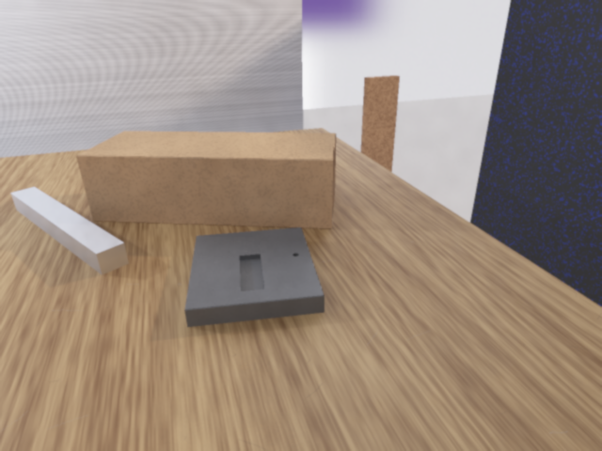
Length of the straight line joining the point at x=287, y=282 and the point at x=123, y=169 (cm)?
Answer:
17.7
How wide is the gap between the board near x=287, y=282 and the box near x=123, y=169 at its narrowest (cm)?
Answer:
2.1
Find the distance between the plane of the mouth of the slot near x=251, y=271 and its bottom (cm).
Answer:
0.4
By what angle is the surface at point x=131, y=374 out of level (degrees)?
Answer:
0
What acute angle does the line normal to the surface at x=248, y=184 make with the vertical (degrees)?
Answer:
90
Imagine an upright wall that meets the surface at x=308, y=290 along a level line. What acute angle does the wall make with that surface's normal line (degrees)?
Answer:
0
